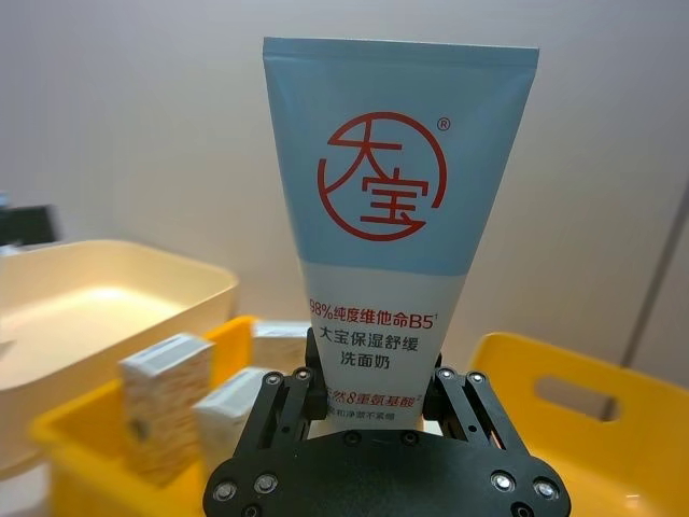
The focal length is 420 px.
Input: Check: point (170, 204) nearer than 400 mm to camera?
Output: no
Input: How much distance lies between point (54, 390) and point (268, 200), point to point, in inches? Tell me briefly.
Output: Between point (54, 390) and point (268, 200), the distance is 12.1 in.
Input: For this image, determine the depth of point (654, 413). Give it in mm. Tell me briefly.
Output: Seen from the camera, point (654, 413) lies at a depth of 395 mm.
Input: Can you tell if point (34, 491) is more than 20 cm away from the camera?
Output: yes
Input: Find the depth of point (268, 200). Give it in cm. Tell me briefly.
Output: Point (268, 200) is at a depth of 53.9 cm.
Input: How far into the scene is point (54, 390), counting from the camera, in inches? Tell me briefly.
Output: From the lens, point (54, 390) is about 12.4 in away.
